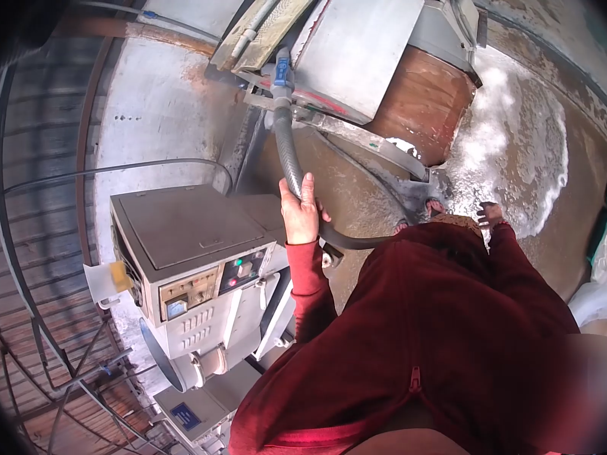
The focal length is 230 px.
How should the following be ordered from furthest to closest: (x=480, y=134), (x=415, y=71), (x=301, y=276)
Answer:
1. (x=480, y=134)
2. (x=415, y=71)
3. (x=301, y=276)

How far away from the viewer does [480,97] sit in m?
0.853

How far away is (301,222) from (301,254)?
0.047 m

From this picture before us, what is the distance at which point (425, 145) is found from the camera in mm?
892

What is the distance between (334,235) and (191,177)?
168.2cm

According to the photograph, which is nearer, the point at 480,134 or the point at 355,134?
the point at 355,134

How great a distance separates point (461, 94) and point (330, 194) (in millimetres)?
1000

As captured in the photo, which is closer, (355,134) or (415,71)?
(355,134)

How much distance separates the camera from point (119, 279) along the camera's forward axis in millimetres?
556

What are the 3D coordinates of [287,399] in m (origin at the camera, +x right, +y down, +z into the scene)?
(-0.017, 0.156, 0.170)

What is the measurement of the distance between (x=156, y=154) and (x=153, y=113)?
294 mm

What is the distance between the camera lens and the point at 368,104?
0.541 metres

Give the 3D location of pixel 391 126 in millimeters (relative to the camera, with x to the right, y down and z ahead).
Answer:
(392, -462, 931)

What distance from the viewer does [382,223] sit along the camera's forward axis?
1.305m

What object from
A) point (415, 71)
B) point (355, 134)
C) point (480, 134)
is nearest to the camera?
point (355, 134)

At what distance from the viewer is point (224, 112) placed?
5.171 feet

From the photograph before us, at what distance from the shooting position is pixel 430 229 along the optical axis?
39.2cm

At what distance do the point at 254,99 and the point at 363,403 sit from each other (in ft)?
3.296

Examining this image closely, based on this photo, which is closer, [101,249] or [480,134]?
[480,134]

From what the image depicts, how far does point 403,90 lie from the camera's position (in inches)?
34.11

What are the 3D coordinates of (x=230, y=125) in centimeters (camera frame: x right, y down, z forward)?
(-58.2, -80.3, 164.4)

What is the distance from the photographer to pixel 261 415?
15.9 cm

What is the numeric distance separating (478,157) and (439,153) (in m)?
0.314
